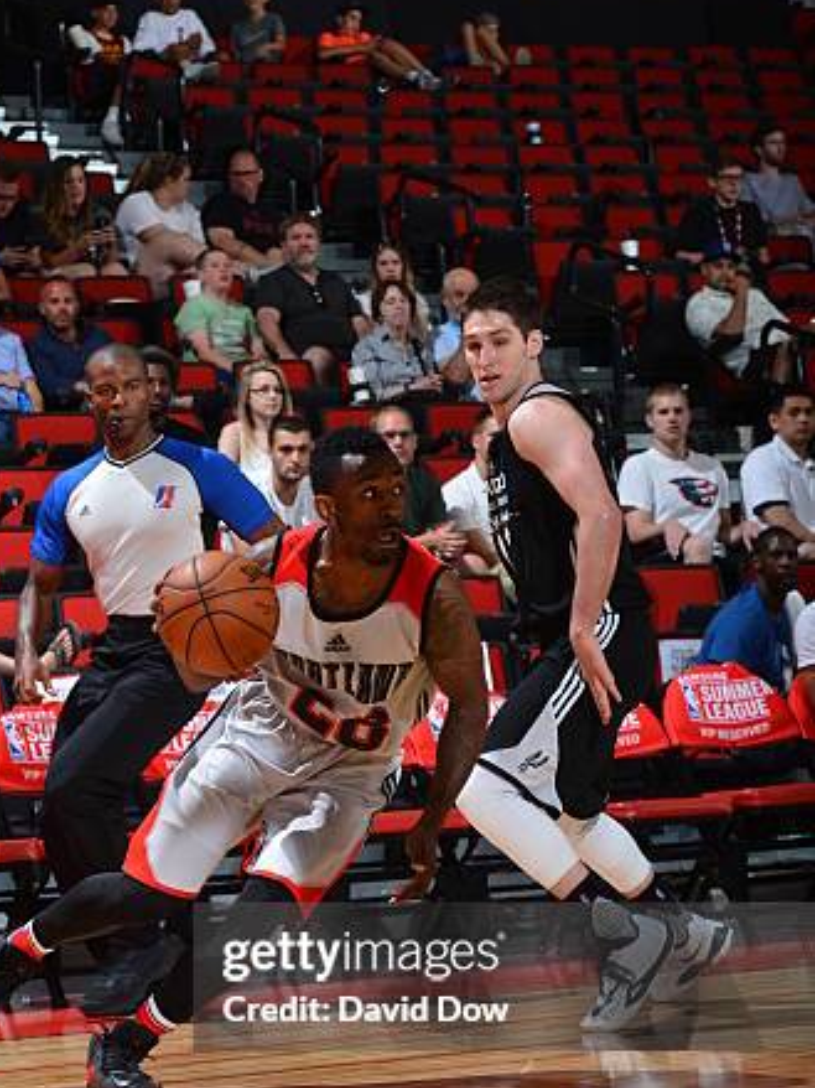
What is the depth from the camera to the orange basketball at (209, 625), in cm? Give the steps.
Edges: (215, 550), (215, 684)
Physical span across the view ≈ 26.2 cm
Span in pixels = 684 − 550 = 134 px
Focal length ≈ 2620 px
Distance from the camera = focal length × physical span ÷ span in pixels = 2620 × 26.2 ÷ 134 = 512.3 cm
